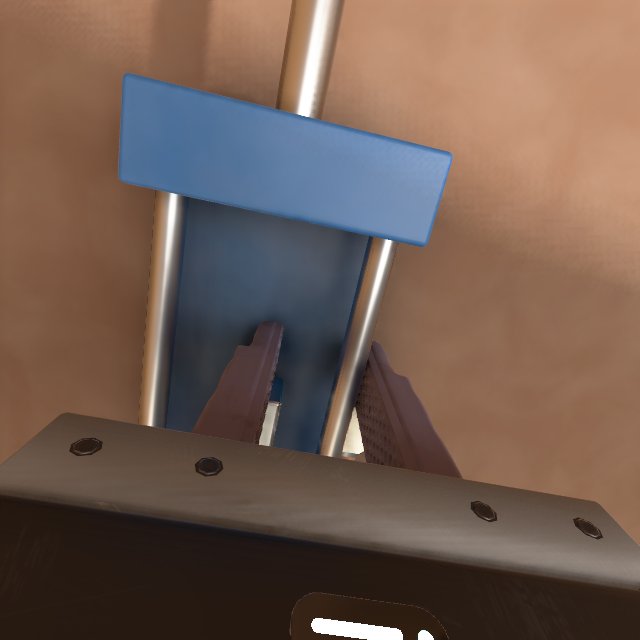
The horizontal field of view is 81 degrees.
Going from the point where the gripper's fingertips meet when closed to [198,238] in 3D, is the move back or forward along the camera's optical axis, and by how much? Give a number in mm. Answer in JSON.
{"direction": "back", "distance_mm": 18}

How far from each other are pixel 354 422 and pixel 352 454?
2.3cm

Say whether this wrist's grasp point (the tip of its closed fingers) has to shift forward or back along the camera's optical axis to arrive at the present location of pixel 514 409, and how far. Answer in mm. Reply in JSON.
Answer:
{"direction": "forward", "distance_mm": 43}

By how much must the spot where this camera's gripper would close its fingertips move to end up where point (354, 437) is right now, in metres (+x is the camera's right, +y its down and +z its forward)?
(0.020, 0.047, 0.015)

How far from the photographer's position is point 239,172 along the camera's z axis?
0.370 feet

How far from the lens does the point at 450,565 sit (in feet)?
0.181

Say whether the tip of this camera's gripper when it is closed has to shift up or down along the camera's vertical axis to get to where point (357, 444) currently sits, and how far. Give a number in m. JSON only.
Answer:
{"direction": "down", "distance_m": 0.051}

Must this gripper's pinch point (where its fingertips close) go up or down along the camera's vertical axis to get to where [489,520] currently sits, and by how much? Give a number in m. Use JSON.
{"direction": "down", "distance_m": 0.019}

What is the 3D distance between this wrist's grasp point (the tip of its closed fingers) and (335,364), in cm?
1.2

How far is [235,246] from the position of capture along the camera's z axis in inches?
6.63

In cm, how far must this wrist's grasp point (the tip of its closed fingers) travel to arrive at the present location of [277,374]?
2.4

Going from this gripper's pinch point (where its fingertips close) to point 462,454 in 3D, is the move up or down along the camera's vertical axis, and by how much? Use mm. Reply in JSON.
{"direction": "down", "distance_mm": 69}

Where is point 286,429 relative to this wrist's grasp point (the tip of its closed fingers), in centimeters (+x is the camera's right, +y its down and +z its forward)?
(-1.7, 4.2, 1.4)

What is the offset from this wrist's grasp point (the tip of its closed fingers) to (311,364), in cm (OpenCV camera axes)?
(-0.3, 0.6, 0.3)

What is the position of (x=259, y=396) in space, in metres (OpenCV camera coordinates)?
(-0.018, 0.023, 0.111)

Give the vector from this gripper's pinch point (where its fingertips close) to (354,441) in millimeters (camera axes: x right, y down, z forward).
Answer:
(20, 49, 16)

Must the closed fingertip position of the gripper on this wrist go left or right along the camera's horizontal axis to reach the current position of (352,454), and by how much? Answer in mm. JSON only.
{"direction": "right", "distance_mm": 19}

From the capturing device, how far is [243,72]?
6.56 inches
